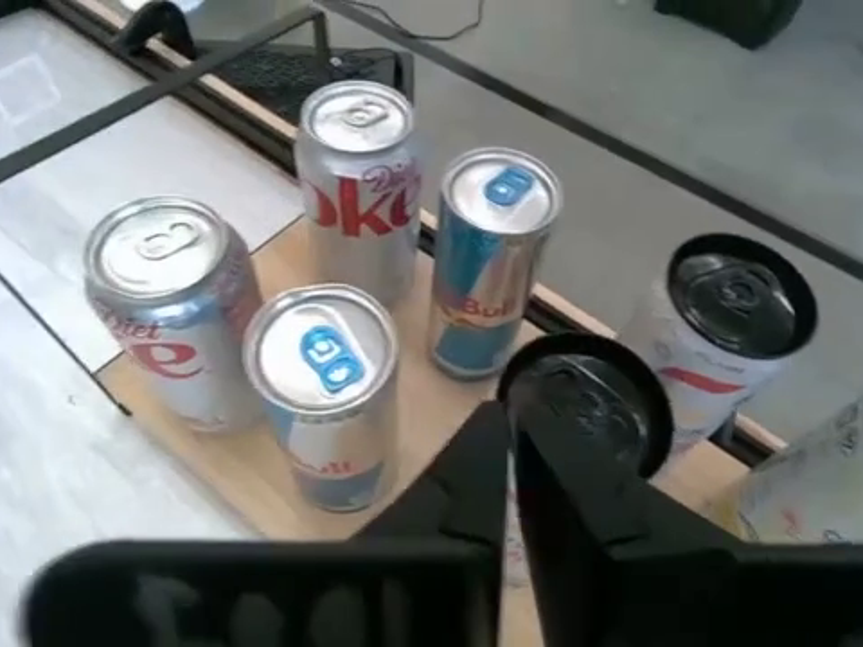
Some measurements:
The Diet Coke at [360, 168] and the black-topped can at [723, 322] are 17.6 centimetres apart.
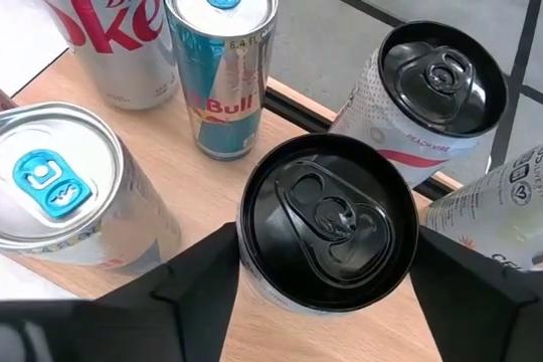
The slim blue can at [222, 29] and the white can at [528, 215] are 15.7 centimetres apart.
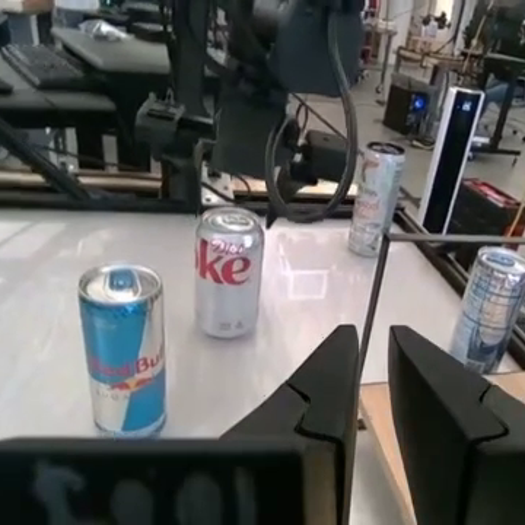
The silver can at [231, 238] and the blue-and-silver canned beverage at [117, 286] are 13.6 centimetres apart.
